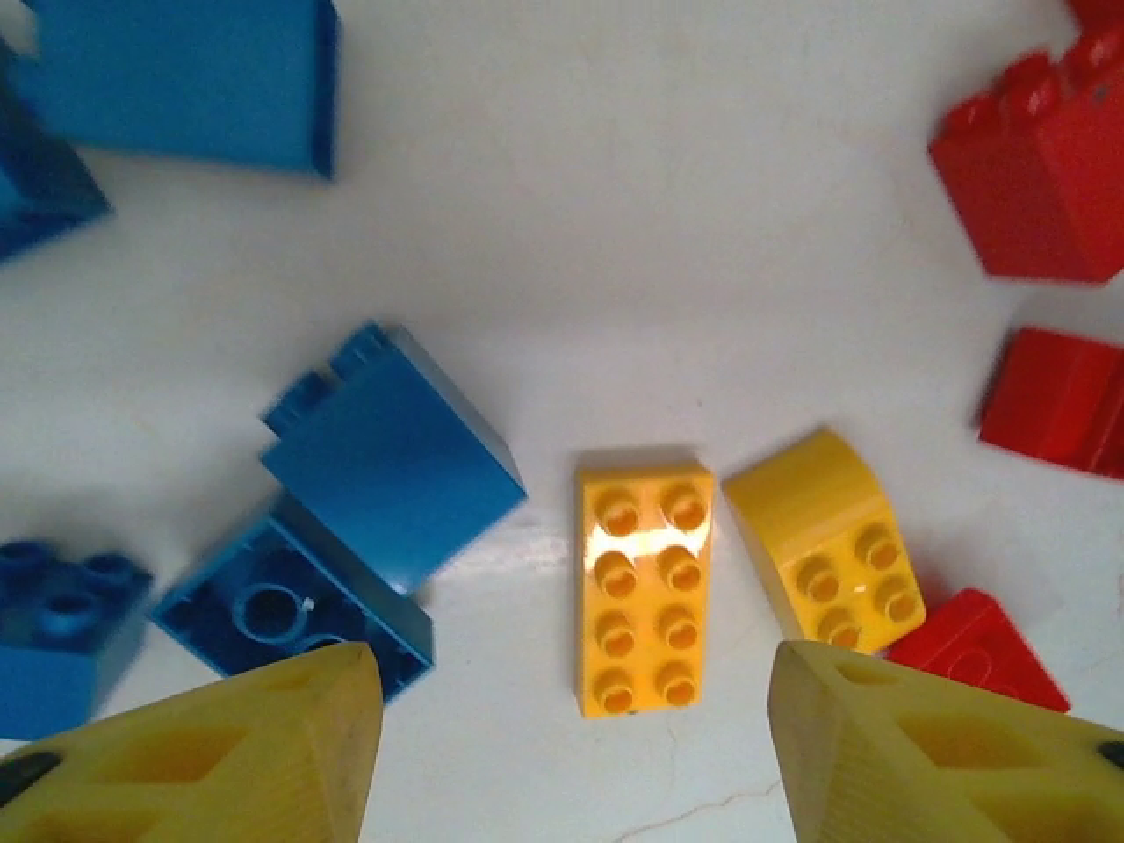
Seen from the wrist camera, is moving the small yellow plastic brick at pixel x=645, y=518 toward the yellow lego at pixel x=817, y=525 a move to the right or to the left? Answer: Right.
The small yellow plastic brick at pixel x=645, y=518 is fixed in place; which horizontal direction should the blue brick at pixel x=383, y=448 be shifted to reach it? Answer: Right.
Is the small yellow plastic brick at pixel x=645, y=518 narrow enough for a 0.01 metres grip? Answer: No.
